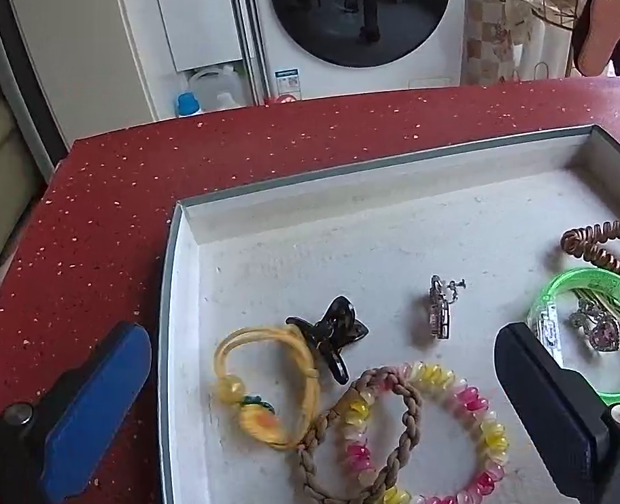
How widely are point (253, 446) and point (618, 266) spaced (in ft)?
0.67

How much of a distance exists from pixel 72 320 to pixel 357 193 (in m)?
0.20

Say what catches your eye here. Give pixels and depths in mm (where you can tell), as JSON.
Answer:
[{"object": "yellow hair tie", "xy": [266, 375]}, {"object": "white tray", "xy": [181, 351], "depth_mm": 185}]

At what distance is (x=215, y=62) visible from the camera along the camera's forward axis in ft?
3.62

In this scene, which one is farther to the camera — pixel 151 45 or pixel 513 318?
pixel 151 45

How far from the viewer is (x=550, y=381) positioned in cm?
8.1

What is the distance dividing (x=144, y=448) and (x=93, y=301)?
0.11 meters

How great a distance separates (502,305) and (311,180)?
0.413 feet

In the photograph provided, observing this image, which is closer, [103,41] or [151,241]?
[151,241]

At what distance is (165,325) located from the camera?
18.0 centimetres

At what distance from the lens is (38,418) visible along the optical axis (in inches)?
2.64

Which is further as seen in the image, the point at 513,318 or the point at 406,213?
the point at 406,213

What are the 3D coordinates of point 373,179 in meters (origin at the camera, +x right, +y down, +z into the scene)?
(0.037, -0.042, 0.242)

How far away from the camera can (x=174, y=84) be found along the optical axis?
42.28 inches

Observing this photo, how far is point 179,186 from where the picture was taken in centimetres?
30.7

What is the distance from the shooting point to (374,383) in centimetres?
17.2

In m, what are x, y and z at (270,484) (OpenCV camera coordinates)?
(-0.017, 0.098, 0.157)

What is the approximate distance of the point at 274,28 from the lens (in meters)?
1.03
